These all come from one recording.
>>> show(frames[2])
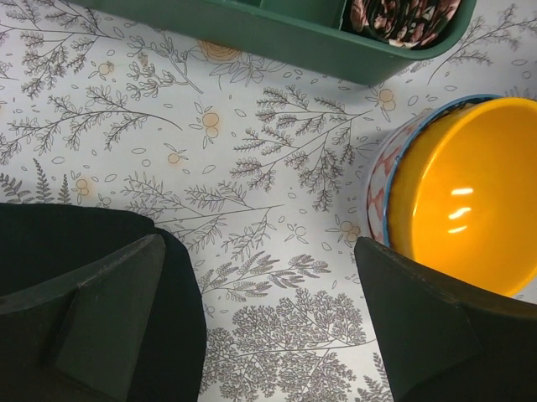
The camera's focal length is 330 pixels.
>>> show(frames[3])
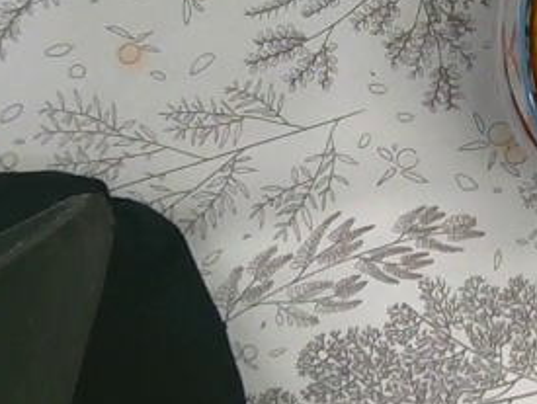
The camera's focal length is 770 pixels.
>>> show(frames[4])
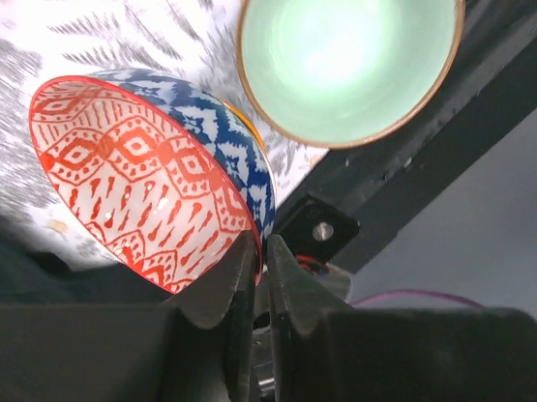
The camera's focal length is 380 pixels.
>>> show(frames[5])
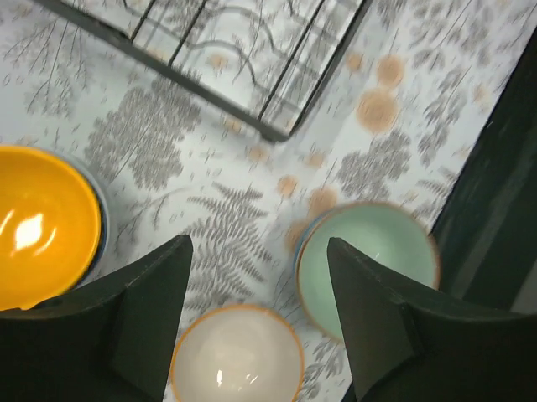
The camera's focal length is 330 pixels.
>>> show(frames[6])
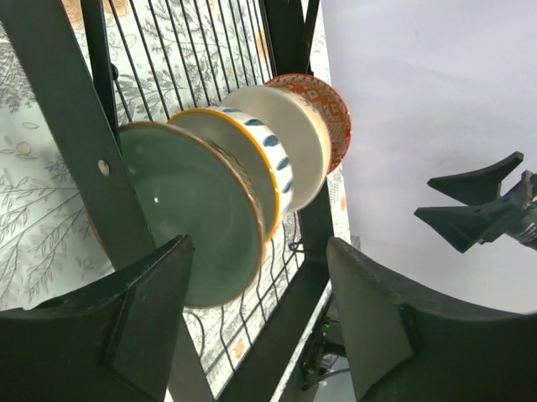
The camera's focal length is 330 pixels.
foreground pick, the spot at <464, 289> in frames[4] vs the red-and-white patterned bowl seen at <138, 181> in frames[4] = the red-and-white patterned bowl seen at <138, 181> in frames[4]
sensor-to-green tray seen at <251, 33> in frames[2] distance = 0.208 m
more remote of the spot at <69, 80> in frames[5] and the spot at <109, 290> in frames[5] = the spot at <69, 80> in frames[5]
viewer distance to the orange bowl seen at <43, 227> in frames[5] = 0.249 m
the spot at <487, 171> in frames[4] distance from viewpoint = 0.348 m
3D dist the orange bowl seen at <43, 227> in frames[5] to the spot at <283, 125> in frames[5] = 0.222 m
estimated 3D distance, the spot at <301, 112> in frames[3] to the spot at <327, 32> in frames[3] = 0.033 m
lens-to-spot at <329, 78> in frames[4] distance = 0.244 m
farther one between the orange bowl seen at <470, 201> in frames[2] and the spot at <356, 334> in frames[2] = the spot at <356, 334> in frames[2]
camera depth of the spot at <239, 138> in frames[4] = 0.137 m
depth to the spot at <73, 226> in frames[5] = 0.248 m
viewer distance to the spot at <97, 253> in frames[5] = 0.239 m
